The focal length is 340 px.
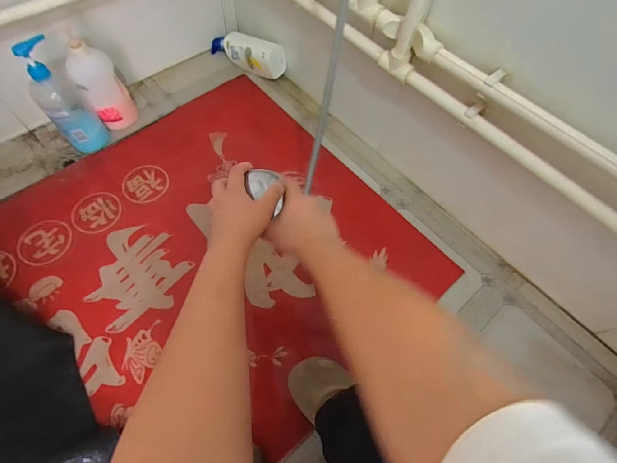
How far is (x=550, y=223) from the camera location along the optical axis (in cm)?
65.4

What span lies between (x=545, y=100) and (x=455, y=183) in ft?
0.946

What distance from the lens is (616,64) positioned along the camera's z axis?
468mm

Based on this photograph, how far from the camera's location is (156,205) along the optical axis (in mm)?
772

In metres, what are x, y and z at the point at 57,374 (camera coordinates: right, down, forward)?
(-0.457, 0.259, 0.614)

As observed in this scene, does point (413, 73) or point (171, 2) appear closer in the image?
point (413, 73)

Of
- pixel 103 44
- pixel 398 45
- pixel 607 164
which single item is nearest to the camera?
pixel 607 164

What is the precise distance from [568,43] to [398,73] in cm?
24.9

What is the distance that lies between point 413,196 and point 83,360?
0.777 meters

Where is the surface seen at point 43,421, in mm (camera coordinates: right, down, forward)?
(-450, 321, 574)

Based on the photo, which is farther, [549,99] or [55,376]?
[55,376]

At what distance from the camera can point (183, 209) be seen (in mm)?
766

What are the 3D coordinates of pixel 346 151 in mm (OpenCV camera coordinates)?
(102, -214, 900)

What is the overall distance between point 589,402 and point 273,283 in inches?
25.60

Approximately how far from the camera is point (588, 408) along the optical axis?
25.48 inches

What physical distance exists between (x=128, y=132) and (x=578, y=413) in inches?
46.94

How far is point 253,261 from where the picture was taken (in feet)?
2.378

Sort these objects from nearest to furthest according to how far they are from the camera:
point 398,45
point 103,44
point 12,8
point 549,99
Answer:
1. point 549,99
2. point 398,45
3. point 12,8
4. point 103,44

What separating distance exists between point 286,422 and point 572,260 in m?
0.624

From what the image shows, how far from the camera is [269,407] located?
2.025 feet

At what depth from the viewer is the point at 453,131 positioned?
73.2 centimetres

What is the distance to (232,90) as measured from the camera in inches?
38.22

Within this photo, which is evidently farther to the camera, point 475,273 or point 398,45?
point 475,273
